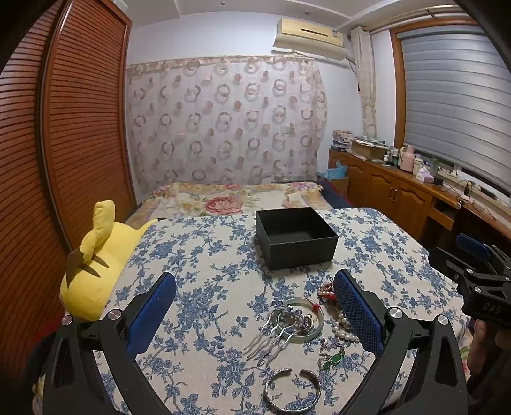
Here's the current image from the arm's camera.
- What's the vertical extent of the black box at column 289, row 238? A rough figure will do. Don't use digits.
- six centimetres
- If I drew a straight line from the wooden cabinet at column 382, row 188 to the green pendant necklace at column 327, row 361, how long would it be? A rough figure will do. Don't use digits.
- one hundred seventy centimetres
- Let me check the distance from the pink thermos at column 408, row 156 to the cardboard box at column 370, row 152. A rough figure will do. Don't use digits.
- thirty-nine centimetres
